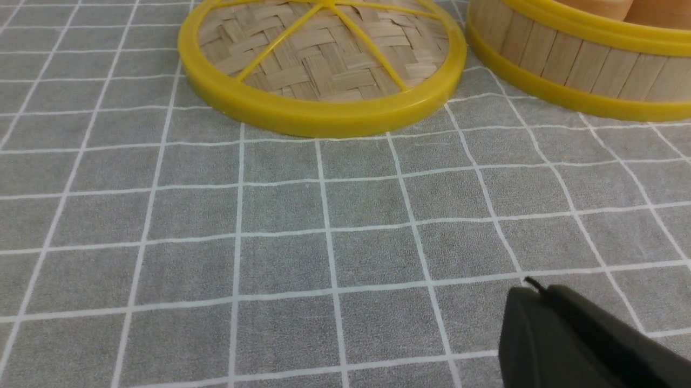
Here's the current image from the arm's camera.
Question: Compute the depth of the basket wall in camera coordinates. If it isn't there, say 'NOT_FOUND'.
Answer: 32.0 centimeters

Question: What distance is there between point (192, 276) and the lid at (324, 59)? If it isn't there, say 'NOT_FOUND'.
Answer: 17.1 centimeters

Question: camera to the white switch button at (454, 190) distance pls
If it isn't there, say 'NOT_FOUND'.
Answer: NOT_FOUND

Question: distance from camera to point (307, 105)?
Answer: 29.2 centimeters

